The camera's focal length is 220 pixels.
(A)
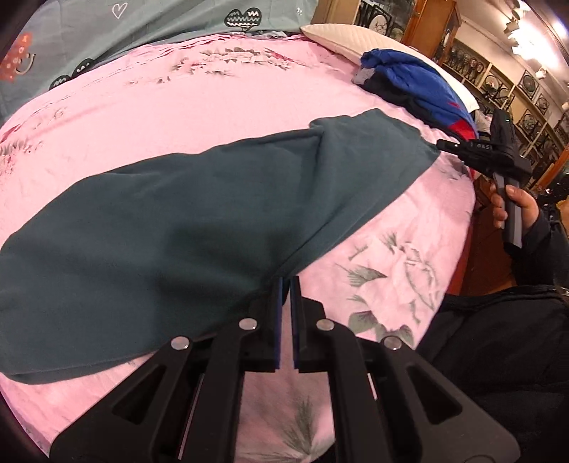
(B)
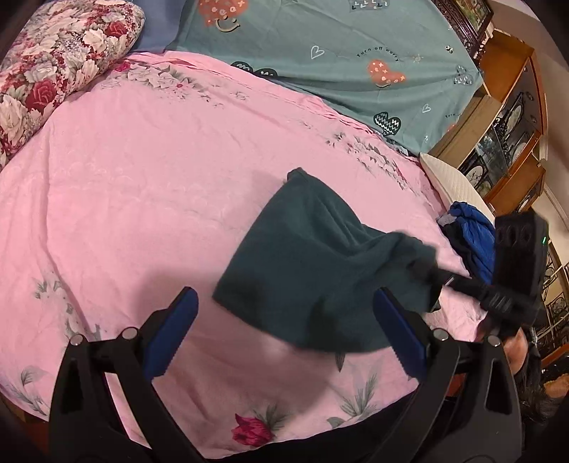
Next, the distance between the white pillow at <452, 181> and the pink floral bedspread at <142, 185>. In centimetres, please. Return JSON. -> {"estimate_cm": 103.8}
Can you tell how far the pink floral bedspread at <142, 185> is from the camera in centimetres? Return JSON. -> {"estimate_cm": 19.6}
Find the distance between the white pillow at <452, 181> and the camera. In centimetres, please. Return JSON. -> {"estimate_cm": 72.9}
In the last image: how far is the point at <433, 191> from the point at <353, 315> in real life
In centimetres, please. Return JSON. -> {"estimate_cm": 91.8}
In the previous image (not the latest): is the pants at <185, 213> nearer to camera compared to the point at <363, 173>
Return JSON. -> {"estimate": true}
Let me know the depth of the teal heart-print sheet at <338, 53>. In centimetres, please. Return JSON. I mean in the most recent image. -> {"estimate_cm": 53.2}
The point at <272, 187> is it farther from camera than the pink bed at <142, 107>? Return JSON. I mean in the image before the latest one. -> {"estimate": false}
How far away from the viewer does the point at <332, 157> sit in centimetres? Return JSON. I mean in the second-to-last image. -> {"estimate_cm": 20.9}
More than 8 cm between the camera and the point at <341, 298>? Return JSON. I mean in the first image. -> {"estimate": true}
